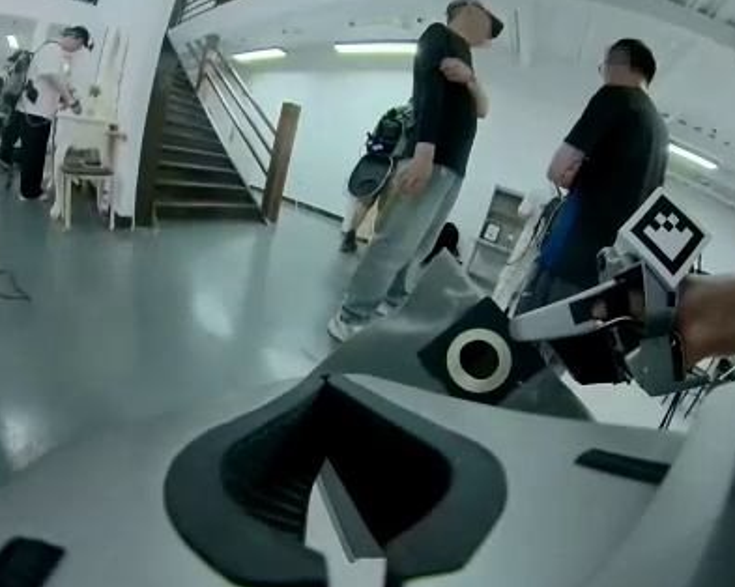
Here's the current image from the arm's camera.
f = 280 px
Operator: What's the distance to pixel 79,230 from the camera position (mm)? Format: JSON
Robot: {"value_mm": 1199}
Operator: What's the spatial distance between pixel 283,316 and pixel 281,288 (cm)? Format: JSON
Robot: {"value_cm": 28.7}
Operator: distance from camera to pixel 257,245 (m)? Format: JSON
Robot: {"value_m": 2.019}
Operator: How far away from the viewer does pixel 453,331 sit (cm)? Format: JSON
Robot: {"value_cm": 27.4}
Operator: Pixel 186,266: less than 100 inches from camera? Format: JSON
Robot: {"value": true}
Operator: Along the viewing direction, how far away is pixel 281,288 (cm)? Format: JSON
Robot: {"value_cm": 155.6}
